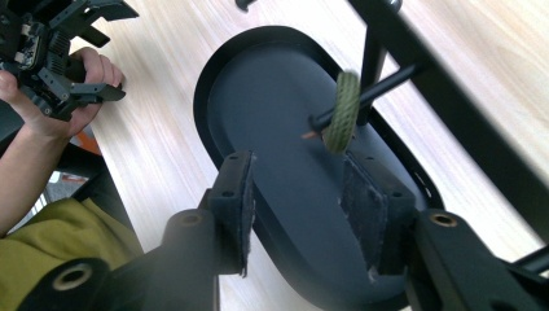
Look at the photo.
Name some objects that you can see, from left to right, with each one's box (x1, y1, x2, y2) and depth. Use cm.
black oval tray: [194, 26, 436, 310], 31.1 cm
green cord bundle: [324, 71, 360, 154], 10.3 cm

